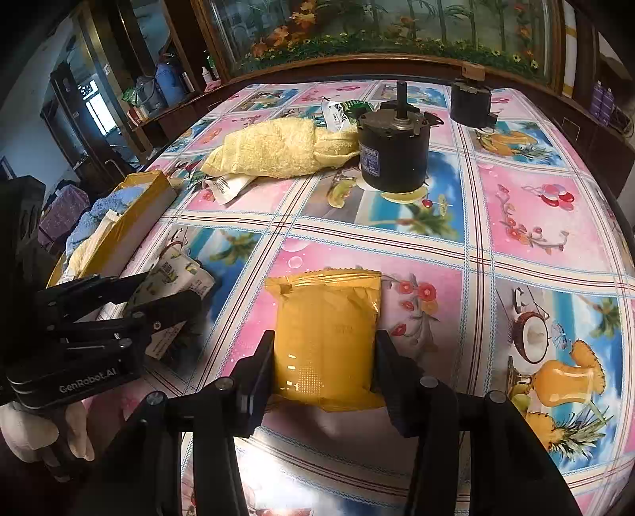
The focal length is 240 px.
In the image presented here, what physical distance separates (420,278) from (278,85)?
61.1 cm

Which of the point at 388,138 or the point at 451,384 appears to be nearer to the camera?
the point at 451,384

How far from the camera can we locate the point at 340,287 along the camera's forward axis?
0.126 metres

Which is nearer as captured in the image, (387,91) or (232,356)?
(232,356)

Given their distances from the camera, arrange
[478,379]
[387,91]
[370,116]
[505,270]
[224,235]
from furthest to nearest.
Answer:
[387,91] → [224,235] → [370,116] → [505,270] → [478,379]

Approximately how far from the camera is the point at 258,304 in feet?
0.506

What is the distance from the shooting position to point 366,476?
0.089 metres

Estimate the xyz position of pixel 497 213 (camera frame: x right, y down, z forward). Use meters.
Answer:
(0.142, -0.049, 0.159)

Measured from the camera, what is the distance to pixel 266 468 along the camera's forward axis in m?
0.097

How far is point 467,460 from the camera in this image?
0.080 meters

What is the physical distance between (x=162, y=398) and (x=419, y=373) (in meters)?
0.094

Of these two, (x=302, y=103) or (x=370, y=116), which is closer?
(x=370, y=116)

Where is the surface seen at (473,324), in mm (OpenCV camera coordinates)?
(87, 29, 121)

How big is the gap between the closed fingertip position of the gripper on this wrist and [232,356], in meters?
0.060

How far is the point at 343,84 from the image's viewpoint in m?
0.412

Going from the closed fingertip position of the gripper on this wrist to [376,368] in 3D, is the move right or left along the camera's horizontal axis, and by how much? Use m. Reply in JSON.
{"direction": "right", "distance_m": 0.022}

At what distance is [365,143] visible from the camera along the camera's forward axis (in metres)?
0.163

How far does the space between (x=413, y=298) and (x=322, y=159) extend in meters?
0.139

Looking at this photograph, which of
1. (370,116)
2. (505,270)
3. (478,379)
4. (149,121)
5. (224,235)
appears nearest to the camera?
(478,379)

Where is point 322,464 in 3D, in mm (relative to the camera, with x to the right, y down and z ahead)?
(-1, 97, 96)

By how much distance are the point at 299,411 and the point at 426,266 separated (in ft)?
0.376

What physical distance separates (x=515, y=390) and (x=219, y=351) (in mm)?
181

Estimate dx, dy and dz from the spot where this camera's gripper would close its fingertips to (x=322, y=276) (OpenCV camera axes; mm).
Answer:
(-2, -35, 5)

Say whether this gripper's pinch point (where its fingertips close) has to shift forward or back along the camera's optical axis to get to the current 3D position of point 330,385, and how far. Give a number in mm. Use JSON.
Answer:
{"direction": "back", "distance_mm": 34}

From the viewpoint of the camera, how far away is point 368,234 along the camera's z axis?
0.555 ft

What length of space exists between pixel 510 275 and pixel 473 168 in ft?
0.413

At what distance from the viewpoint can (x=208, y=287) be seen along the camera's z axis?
15.5cm
